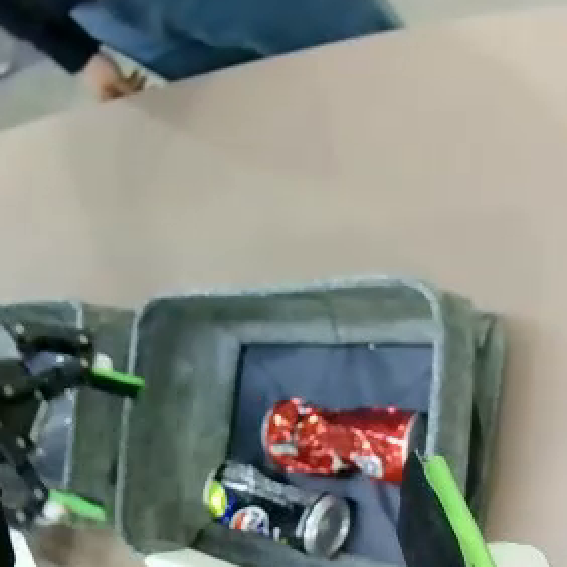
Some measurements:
Q: So if the red can near (308, 439) were to go to where the dark can near (246, 499) is, what's that move in the camera's left/right, up/down and forward/back? Give it in cm.
A: left 4.2, down 5.5, forward 3.7
Q: Given a maximum jaw aperture of 3 cm, is the dark can near (246, 499) narrow enough to be grasped between the jaws?
A: no
